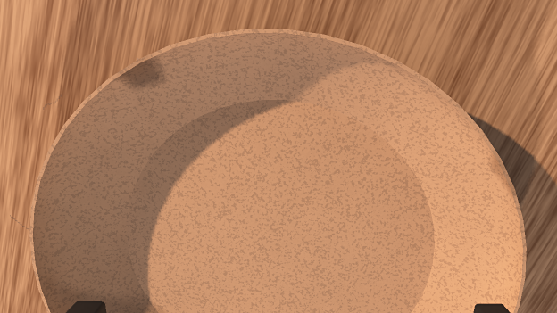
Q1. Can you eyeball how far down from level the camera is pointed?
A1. 70°

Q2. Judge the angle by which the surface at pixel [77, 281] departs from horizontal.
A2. 41°

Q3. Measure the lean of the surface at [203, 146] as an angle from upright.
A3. 90°

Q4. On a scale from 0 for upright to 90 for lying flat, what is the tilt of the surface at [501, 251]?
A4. 41°

